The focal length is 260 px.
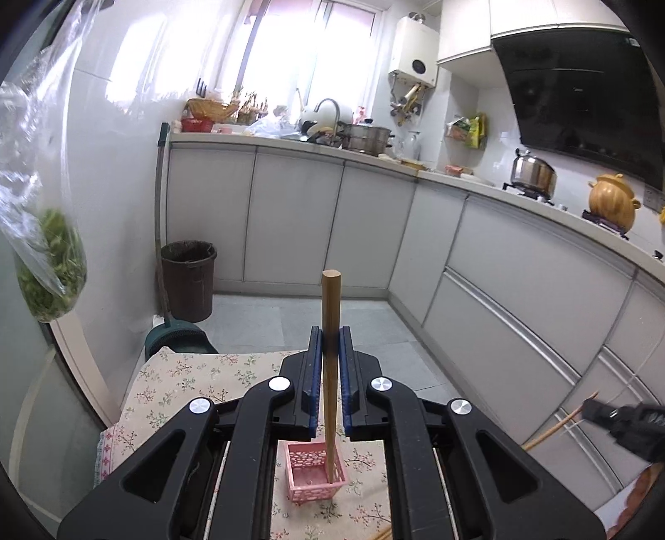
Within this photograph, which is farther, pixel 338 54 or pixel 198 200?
pixel 338 54

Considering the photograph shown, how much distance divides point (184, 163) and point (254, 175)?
332 mm

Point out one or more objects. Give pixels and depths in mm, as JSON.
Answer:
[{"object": "brown bin", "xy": [189, 281], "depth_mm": 886}, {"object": "floral tablecloth", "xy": [187, 382], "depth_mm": 426}, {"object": "small pink slotted basket", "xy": [316, 478], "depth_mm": 313}, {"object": "wooden chopstick", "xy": [331, 303], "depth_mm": 107}]

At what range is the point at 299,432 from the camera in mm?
64

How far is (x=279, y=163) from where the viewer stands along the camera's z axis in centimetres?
103.2

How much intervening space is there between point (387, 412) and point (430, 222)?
3.864 ft

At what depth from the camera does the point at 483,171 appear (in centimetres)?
136.0

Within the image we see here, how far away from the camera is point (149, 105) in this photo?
21.54 inches

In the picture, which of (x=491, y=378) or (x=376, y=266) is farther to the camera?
(x=376, y=266)

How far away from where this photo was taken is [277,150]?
100.5cm

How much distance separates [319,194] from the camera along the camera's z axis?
114.0 centimetres

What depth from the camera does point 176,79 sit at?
2.190 ft

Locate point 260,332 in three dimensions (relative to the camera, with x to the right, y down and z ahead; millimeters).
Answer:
(-307, 261, 1045)

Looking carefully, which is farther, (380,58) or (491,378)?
(380,58)

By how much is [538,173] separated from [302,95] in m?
1.533

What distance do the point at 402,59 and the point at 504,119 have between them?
30.57 inches

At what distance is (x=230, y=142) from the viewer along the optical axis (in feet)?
3.002

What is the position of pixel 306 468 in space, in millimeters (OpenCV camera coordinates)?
(-41, 320, 325)
